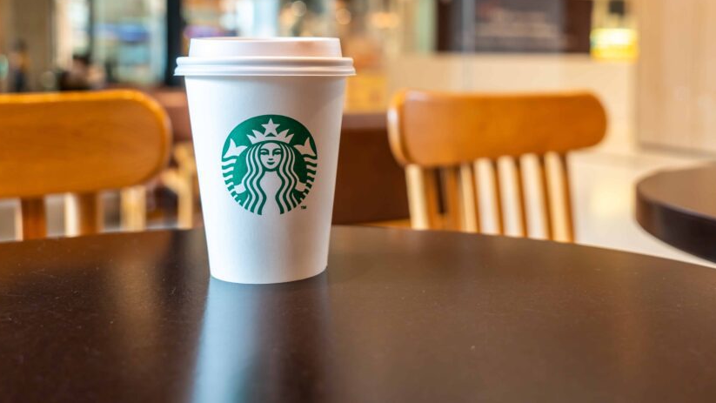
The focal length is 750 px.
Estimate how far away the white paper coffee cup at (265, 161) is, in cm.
52.0
